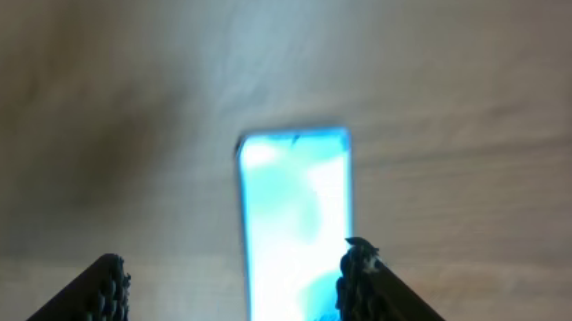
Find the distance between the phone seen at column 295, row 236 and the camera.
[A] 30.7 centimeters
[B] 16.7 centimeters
A
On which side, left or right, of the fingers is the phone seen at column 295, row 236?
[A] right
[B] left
A
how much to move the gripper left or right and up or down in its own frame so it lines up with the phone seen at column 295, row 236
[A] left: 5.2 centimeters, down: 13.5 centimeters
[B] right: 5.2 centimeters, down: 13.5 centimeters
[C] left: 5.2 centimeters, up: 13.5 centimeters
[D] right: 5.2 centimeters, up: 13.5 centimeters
B
